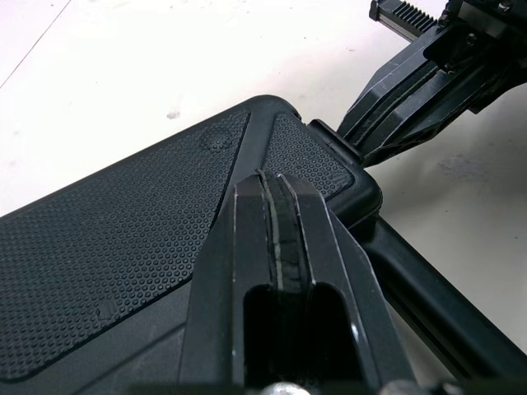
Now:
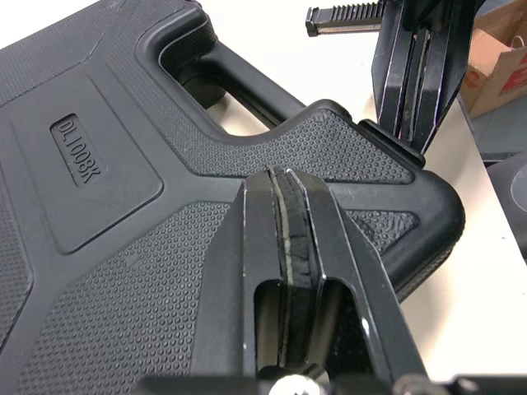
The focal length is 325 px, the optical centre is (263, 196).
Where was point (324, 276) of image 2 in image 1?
on the gripper
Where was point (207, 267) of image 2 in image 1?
on the gripper
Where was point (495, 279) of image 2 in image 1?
out of view
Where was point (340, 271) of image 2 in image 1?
on the gripper
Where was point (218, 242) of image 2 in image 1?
on the gripper
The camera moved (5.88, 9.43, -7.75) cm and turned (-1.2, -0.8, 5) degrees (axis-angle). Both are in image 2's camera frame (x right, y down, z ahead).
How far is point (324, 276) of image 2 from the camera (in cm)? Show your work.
Same point in image 1: it moves with the camera, so can't triangulate
Estimated depth ≈ 5.5 cm
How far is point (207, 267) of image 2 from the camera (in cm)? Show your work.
Same point in image 1: it moves with the camera, so can't triangulate
Estimated depth ≈ 6.6 cm
